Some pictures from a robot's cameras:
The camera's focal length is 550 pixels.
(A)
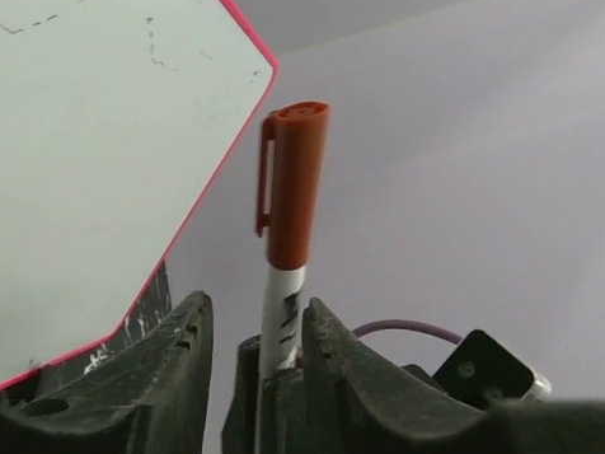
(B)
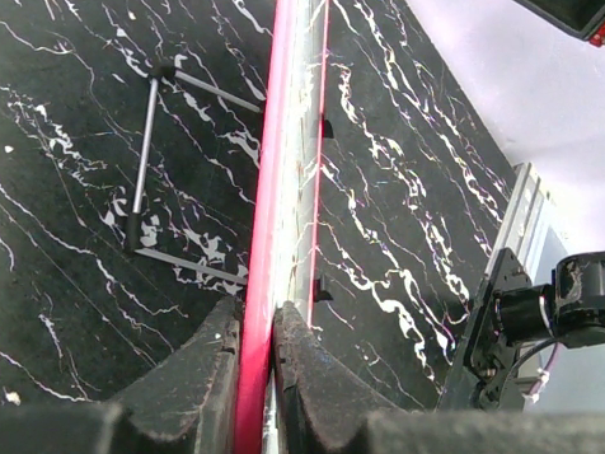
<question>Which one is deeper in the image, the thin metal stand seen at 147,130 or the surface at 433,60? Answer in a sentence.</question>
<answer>Between the surface at 433,60 and the thin metal stand seen at 147,130, the one lying at greater depth is the surface at 433,60.</answer>
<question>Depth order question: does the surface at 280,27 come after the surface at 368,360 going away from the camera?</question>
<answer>no</answer>
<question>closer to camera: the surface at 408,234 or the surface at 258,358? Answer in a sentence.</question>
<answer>Between the surface at 258,358 and the surface at 408,234, the nearer to the camera turns out to be the surface at 258,358.</answer>
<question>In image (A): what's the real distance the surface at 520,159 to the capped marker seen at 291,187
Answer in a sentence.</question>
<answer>A string stretched from the surface at 520,159 to the capped marker seen at 291,187 would measure 29 inches.</answer>
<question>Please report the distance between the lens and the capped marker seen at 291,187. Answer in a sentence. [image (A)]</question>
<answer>From where the picture was taken, the capped marker seen at 291,187 is about 5 inches away.</answer>
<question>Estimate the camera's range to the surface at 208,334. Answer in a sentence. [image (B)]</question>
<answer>In camera coordinates, the surface at 208,334 has a depth of 4 inches.</answer>
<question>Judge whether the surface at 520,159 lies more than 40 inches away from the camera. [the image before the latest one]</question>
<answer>no</answer>
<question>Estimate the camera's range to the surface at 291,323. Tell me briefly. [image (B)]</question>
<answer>The surface at 291,323 sits 5 inches from the camera.</answer>
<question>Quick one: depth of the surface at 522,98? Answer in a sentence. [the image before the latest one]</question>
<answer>Relative to the camera, the surface at 522,98 sits at a depth of 32 inches.</answer>
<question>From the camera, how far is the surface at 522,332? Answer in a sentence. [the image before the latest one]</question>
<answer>The photo places the surface at 522,332 at a depth of 29 inches.</answer>
